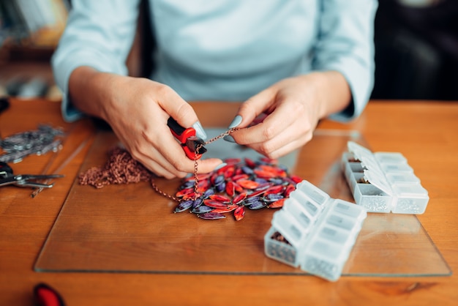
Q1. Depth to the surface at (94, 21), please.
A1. Approx. 83.5 centimeters.

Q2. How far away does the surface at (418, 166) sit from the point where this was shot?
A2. Approx. 71.7 centimeters.

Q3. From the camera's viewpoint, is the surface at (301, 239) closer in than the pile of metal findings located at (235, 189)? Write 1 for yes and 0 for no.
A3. 1

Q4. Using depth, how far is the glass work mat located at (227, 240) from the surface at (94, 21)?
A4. Approx. 43.3 centimeters.

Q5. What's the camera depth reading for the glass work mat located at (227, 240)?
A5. Approx. 57.4 centimeters.

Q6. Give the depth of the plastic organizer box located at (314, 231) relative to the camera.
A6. Approx. 55.3 centimeters.

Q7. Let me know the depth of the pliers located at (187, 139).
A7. Approx. 63.1 centimeters.

